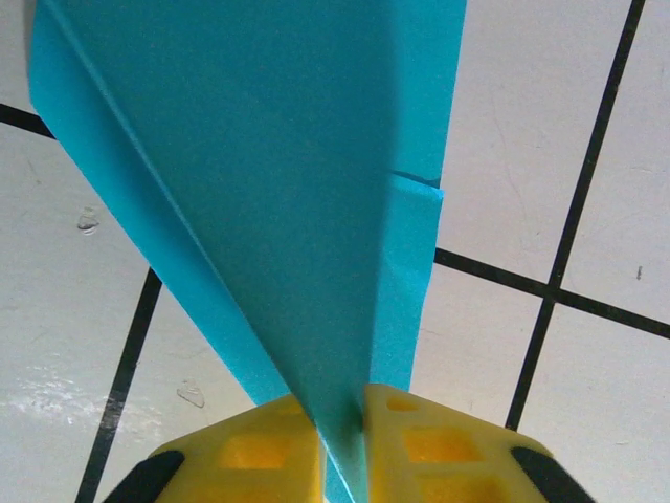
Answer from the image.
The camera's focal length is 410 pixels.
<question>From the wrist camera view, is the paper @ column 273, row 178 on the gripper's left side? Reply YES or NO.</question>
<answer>YES</answer>
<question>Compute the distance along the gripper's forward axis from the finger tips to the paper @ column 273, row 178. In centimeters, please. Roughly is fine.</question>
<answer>2cm</answer>
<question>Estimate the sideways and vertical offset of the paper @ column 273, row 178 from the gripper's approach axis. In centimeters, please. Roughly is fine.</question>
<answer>left 2cm, then up 5cm</answer>
